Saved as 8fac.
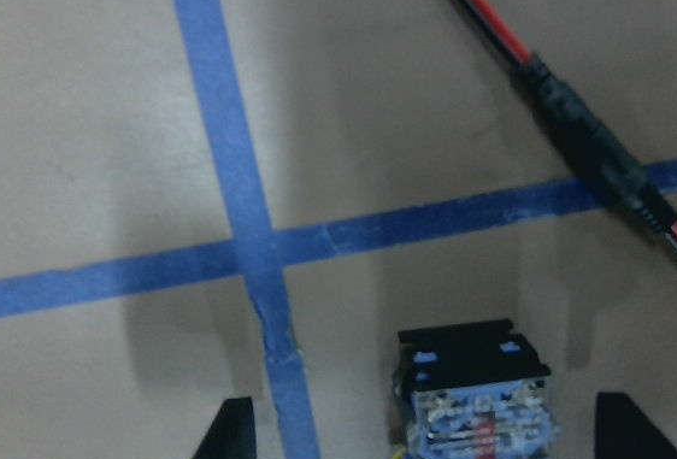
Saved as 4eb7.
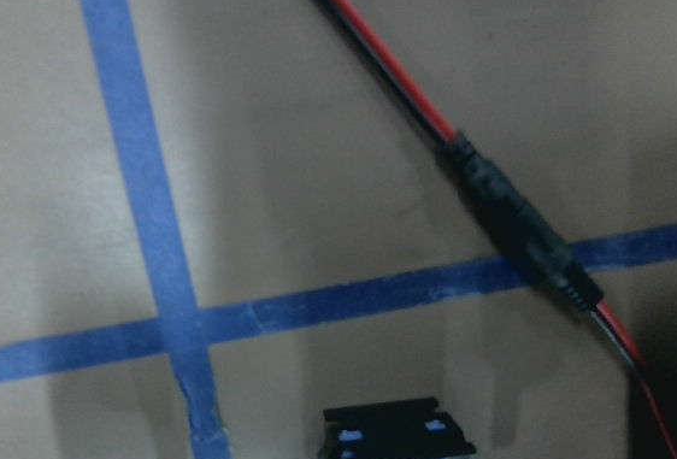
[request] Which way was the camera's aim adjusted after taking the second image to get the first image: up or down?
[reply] down
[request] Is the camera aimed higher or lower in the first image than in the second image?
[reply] lower
